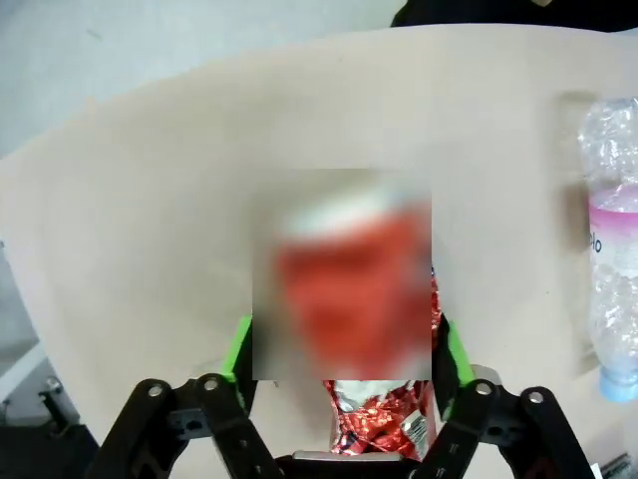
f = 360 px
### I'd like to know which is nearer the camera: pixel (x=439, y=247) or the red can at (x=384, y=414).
The red can at (x=384, y=414).

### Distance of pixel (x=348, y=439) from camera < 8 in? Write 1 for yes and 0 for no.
1

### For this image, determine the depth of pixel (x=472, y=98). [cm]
Approx. 13.7 cm.

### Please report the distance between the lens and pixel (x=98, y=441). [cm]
Approx. 17.7 cm.

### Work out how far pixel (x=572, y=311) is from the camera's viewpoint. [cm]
Approx. 16.7 cm.

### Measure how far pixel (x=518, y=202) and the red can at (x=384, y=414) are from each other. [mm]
Approx. 111 mm.

